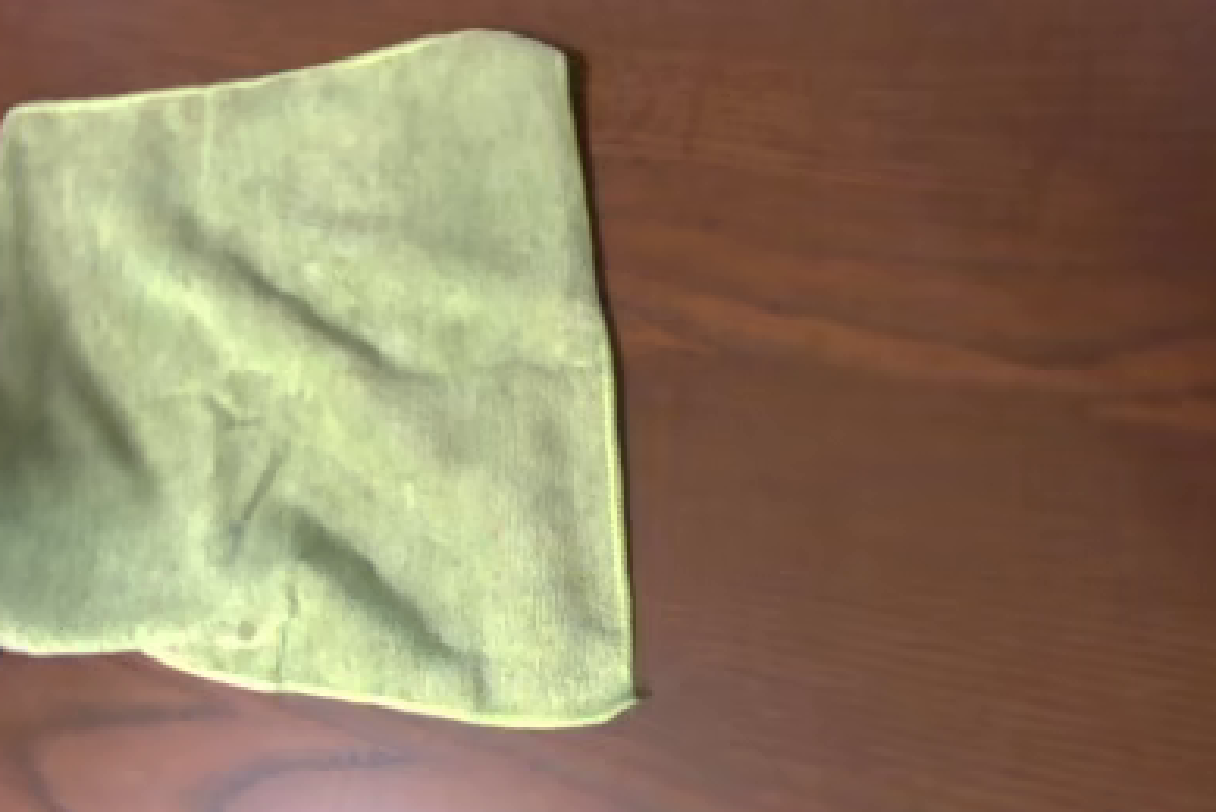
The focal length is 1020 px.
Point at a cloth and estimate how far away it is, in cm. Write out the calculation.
Position in the image: (289, 500)
Edge pixels: (285, 76), (285, 688)
Size in the image = 688 - 76 = 612 px
True size ~ 27.5 cm
Depth = focal length * true size / size in the image = 1020 * 27.5 / 612 = 45.8 cm
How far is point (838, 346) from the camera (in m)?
0.391
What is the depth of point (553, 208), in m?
0.423
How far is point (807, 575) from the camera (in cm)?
38.1
